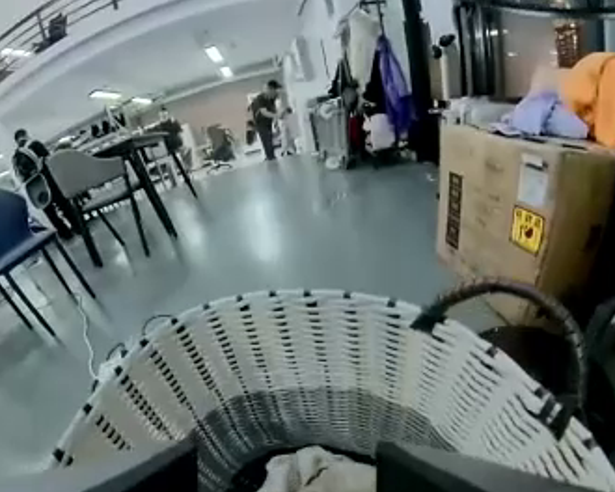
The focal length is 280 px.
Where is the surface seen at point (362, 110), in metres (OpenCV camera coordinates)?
(0.561, -1.387, 2.885)

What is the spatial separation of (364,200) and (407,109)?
1.163 meters

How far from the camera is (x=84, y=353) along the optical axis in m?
0.938

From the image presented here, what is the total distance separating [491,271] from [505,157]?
1.035ft

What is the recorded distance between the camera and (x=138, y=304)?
1211 millimetres

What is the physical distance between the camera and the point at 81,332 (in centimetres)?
108.6

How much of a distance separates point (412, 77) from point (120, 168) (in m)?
2.402

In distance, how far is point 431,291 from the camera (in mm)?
909

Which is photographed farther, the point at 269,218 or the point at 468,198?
the point at 269,218

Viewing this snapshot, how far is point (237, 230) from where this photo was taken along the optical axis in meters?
1.852

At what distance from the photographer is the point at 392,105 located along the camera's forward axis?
7.887 feet

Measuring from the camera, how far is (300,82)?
443.3 centimetres

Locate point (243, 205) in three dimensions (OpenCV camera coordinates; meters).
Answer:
(-0.527, -0.342, 2.362)

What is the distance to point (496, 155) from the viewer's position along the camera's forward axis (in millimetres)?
656

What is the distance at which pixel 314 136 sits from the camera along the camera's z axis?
176.90 inches

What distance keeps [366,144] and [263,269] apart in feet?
6.416

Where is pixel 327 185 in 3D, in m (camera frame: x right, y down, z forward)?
(0.163, -0.506, 2.413)

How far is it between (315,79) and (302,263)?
13.841ft

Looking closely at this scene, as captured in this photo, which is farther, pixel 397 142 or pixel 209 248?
pixel 397 142

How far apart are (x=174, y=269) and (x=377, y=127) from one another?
207.6 cm

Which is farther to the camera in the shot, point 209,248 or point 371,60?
point 371,60

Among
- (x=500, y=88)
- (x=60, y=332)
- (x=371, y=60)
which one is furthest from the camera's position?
(x=371, y=60)

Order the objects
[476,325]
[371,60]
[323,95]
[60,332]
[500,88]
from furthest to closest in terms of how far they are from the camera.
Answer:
[323,95]
[371,60]
[500,88]
[60,332]
[476,325]
